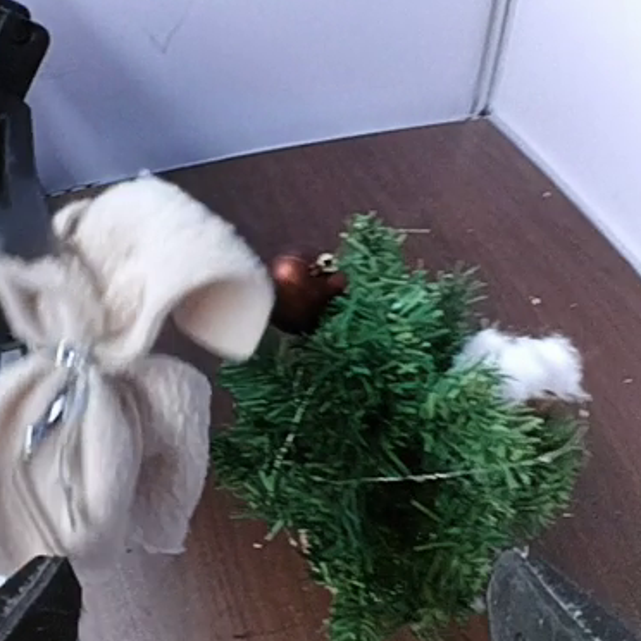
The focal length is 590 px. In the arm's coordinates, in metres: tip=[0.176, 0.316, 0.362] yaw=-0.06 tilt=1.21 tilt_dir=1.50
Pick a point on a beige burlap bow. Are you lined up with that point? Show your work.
Beige burlap bow: at (78, 457)
Spot straight below the gripper: below the image
Error right in the image ≈ -0.035 m
Error up in the image ≈ 0.018 m
Image right, in the arm's axes = (cos(yaw), sin(yaw)) = (cos(-0.06), sin(-0.06)) = (0.998, -0.060)
Image up, in the arm's axes = (-sin(yaw), cos(yaw)) = (0.060, 0.998)
Move = error right × image right + error up × image up = -0.035 × (0.998, -0.060) + 0.018 × (0.060, 0.998) = (-0.034, 0.020) m
Target = tip + move = (0.176, 0.316) + (-0.034, 0.020) = (0.142, 0.336) m
Distance to move = √((-0.034)² + 0.020²) = 0.039 m
Lined up (within 0.02 m)? 0.039 ≥ 0.02, so no
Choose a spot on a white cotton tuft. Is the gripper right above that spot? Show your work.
White cotton tuft: at (540, 369)
Spot straight below the gripper: below the image
Error right in the image ≈ 0.118 m
Error up in the image ≈ 0.117 m
Image right, in the arm's axes = (cos(yaw), sin(yaw)) = (cos(-0.06), sin(-0.06)) = (0.998, -0.060)
Image up, in the arm's axes = (-sin(yaw), cos(yaw)) = (0.060, 0.998)
Move = error right × image right + error up × image up = 0.118 × (0.998, -0.060) + 0.117 × (0.060, 0.998) = (0.125, 0.110) m
Target = tip + move = (0.176, 0.316) + (0.125, 0.110) = (0.301, 0.426) m
Distance to move = √(0.125² + 0.110²) = 0.167 m
Lined up (within 0.02 m)? 0.167 ≥ 0.02, so no
